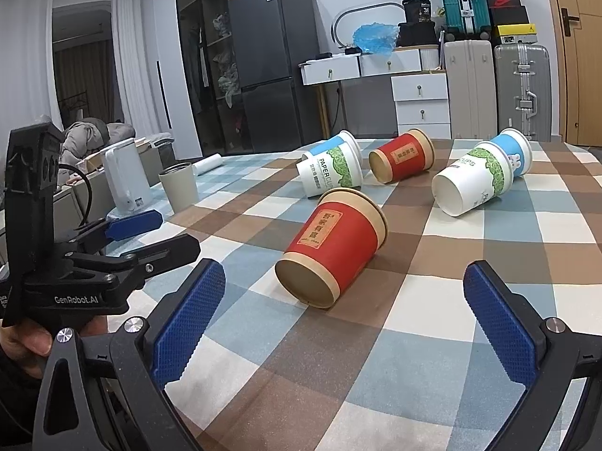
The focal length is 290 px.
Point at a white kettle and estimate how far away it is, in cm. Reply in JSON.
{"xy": [124, 171], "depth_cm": 72.1}
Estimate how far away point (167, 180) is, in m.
0.584
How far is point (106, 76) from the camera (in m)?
3.144
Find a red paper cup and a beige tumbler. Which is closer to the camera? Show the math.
Red paper cup: at (348, 226), depth ≈ 22.8 cm
Beige tumbler: at (177, 179), depth ≈ 59.2 cm
Compare the depths: 22.8 < 59.2
Closer: red paper cup
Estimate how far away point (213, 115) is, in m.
2.625
